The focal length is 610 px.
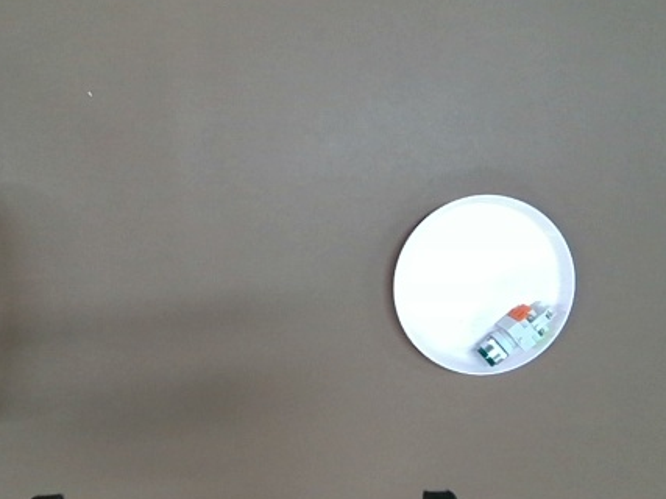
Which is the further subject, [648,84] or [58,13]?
[648,84]

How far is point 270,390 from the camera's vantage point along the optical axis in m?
0.634

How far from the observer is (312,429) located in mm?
640

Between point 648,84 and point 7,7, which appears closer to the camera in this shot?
point 7,7

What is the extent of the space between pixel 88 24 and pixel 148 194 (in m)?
0.178

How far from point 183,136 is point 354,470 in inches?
15.66

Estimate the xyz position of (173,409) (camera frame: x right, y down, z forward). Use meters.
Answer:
(-0.171, 0.171, 0.627)

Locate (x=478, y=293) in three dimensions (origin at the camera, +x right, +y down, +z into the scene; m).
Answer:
(0.150, 0.047, 0.640)

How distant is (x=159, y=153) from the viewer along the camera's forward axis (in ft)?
2.001

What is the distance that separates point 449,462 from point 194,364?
29.7cm

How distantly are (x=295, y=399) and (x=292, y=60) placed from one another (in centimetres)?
35.1

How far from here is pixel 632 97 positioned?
645 millimetres

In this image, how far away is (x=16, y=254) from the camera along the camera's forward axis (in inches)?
23.77

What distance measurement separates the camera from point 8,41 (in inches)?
23.28

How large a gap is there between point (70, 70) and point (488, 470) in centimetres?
60.8

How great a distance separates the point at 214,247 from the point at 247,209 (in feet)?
0.169

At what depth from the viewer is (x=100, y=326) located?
0.615m

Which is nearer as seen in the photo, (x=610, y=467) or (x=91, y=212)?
(x=91, y=212)

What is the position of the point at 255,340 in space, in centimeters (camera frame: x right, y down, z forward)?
(-8.3, 9.6, 62.9)

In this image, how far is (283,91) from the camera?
2.023 feet

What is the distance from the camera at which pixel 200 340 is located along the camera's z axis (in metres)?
0.624
